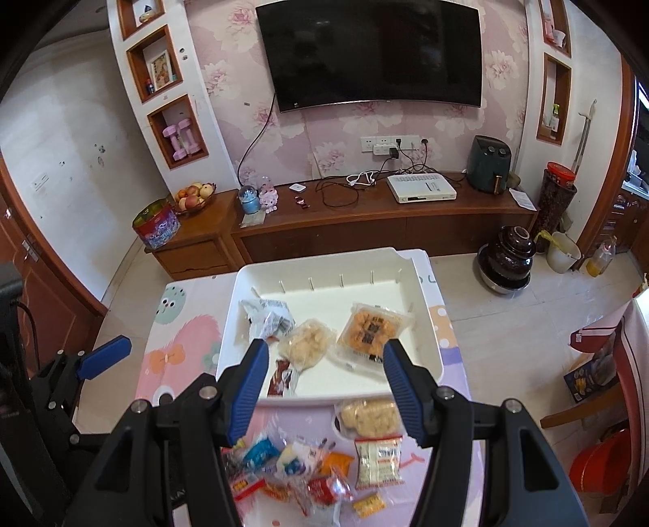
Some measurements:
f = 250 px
As the crow flies, the pale cake pack at (368, 416) to the dark jar at (508, 260) is 1142 millimeters.
Between the white tray at (426, 323) and the white sachet at (379, 462), the distance is 211 millimeters.
The distance between the lens and the wooden TV cabinet at (364, 219) is 1123 millimeters.
The range from the camera to the pale cake pack at (368, 416) is 291 millimeters.
In camera coordinates, the dark jar at (508, 260) has a depth of 990 millimeters.
From where the picture was taken, the surface at (518, 258) is about 952 millimeters away.
Measured from the camera, the white tray at (426, 323) is 336 millimeters away.
From the lens, the orange cake pack at (371, 327) is about 373 millimeters away.
